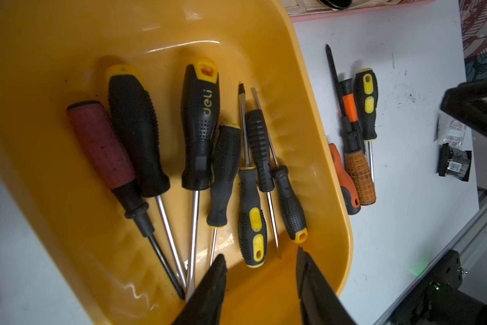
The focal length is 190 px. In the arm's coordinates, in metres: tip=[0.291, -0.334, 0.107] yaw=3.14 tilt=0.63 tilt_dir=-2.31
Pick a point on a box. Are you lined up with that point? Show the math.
Box: at (169, 26)
Going straight down, the gripper lands at: (225, 217)
Gap right in the image ≈ -0.040 m
Gap up in the image ≈ 0.137 m
Image right, in the arm's axes = (cos(yaw), sin(yaw)) = (cos(3.14), sin(3.14)) = (-1.000, 0.002)
Image up, in the arm's axes = (-sin(yaw), cos(yaw)) = (-0.002, -1.000)
Move = gap right × image right + gap up × image up = -0.040 × (-1.000, 0.002) + 0.137 × (-0.002, -1.000) = (0.040, -0.137) m
Target = tip + move = (0.291, -0.334) + (0.040, -0.137) = (0.331, -0.471) m
Distance to move = √(0.040² + (-0.137)²) = 0.143 m
Lined up (within 0.02 m)? 0.143 ≥ 0.02, so no
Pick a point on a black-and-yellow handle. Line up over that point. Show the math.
Black-and-yellow handle: at (253, 222)
Going straight down, the gripper lands at: (225, 217)
Gap right in the image ≈ 0.023 m
Gap up in the image ≈ -0.006 m
Image right, in the arm's axes = (cos(yaw), sin(yaw)) = (cos(3.14), sin(3.14)) = (-1.000, 0.002)
Image up, in the arm's axes = (-sin(yaw), cos(yaw)) = (-0.002, -1.000)
Move = gap right × image right + gap up × image up = 0.023 × (-1.000, 0.002) + (-0.006) × (-0.002, -1.000) = (-0.023, 0.006) m
Target = tip + move = (0.291, -0.334) + (-0.023, 0.006) = (0.268, -0.328) m
Distance to move = √((-0.023)² + 0.006²) = 0.024 m
Already lined up (within 0.02 m)? 0.024 ≥ 0.02, so no
